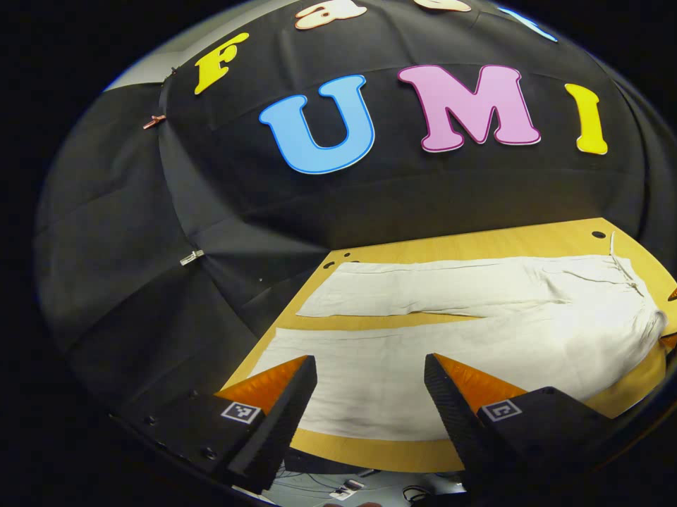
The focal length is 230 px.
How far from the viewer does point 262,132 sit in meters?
0.569

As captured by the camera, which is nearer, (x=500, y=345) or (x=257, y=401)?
(x=257, y=401)

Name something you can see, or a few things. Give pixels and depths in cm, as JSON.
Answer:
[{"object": "wooden table", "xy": [482, 246], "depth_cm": 55.1}]

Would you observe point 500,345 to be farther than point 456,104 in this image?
No

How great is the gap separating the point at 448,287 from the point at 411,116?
48.3 centimetres

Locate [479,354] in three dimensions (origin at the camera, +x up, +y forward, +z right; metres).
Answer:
(-0.179, 0.266, 0.212)

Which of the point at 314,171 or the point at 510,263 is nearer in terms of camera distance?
the point at 510,263

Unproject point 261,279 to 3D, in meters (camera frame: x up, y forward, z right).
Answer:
(-0.123, 0.907, -0.327)

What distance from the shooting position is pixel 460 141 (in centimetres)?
43.8

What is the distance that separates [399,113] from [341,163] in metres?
0.221

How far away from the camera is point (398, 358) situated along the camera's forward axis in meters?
0.335

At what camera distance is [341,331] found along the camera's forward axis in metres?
0.456

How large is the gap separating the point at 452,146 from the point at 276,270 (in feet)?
2.646

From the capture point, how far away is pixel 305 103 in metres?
0.485

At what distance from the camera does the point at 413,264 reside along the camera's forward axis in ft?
1.971

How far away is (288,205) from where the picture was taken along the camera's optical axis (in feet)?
2.410

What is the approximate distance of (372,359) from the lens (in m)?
0.352

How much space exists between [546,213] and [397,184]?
0.497m
